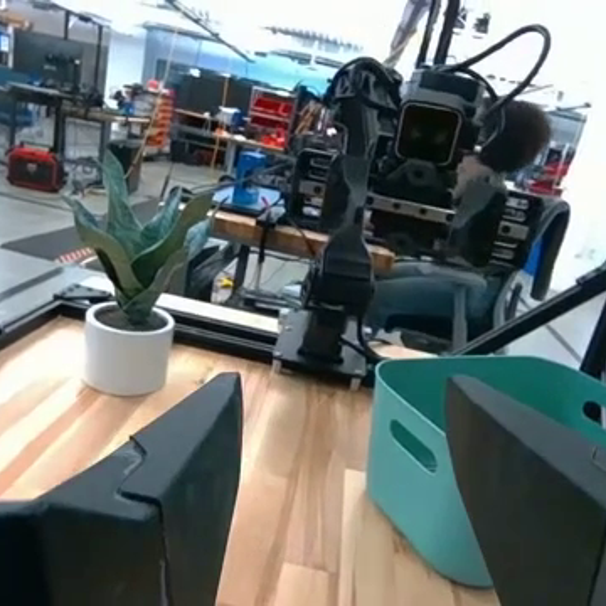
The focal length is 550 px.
The displacement from the fingertips to the teal plastic tub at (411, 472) in the end-effector frame is seven centimetres right, twenty-two centimetres down and twenty-eight centimetres forward.
